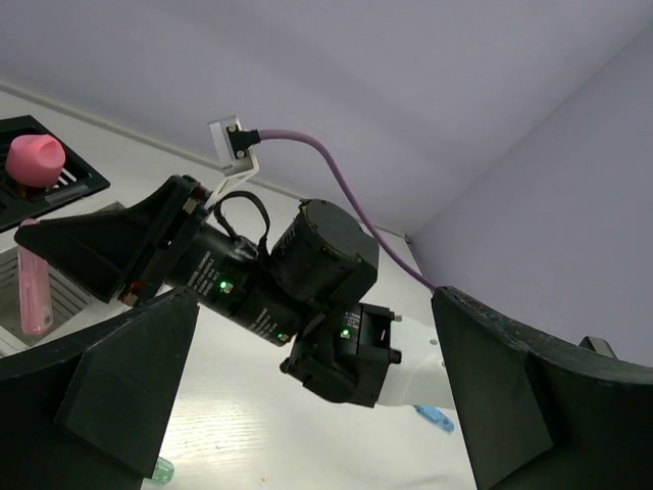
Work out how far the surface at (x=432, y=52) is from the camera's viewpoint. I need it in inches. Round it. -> 30
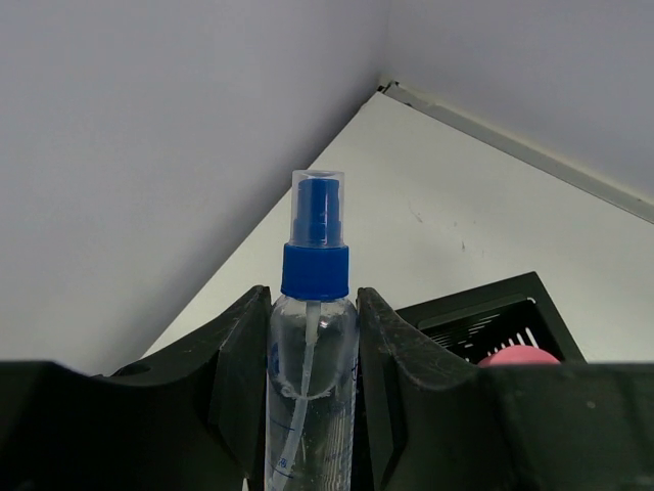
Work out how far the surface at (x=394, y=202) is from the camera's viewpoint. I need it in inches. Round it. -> 16
